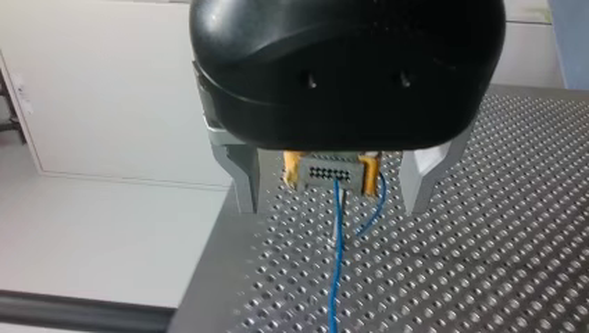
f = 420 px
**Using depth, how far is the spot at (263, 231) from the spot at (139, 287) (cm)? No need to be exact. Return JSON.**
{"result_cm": 94}

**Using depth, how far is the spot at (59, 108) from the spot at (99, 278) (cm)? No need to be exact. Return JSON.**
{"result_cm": 65}

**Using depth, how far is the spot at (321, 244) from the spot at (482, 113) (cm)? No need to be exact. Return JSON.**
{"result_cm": 45}

